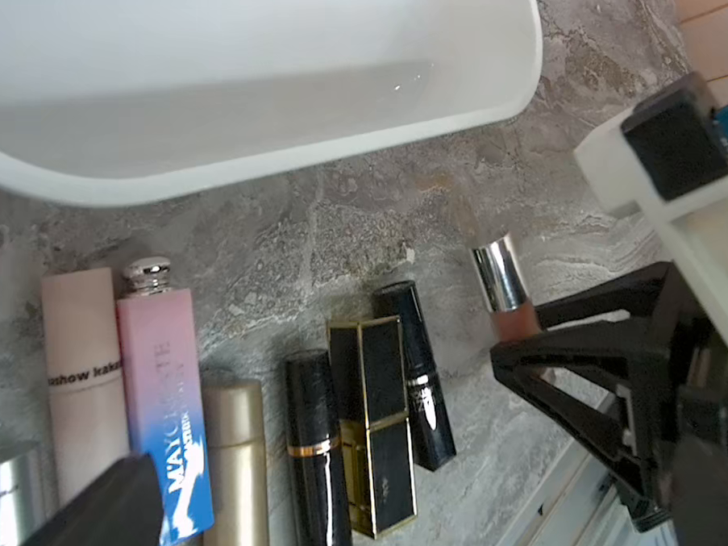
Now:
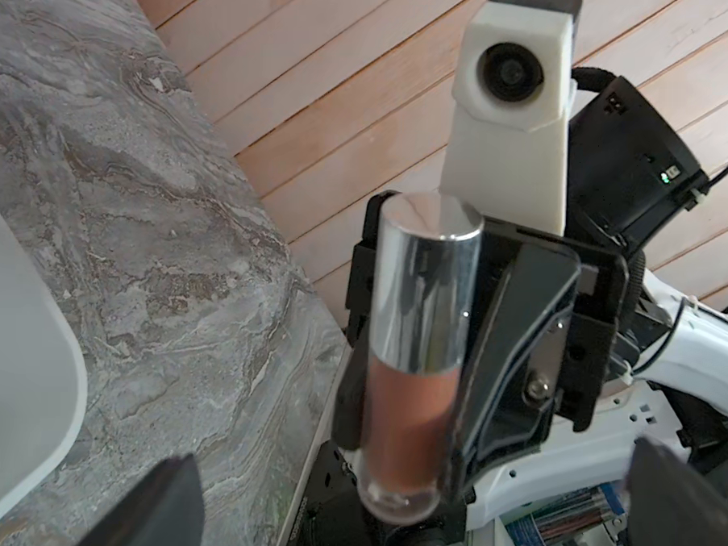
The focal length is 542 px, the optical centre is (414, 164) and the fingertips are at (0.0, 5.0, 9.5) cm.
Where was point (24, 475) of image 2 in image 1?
[456, 113]
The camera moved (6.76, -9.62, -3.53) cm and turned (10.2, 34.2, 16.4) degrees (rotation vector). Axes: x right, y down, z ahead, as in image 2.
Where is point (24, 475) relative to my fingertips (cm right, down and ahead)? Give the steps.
Match in image 1: (456, 113)
Lens distortion: small, but non-square pixels can throw off triangulation
Depth by eye ≈ 23.6 cm
Right of the camera ≈ -17.0 cm
Down from the camera ≈ 12.7 cm
Offset = (right, down, depth) − fingertips = (-17.0, 12.7, 23.6) − (0.0, 5.0, 9.5) = (-17.0, 7.7, 14.1) cm
Would closing now pinch that exact spot? no
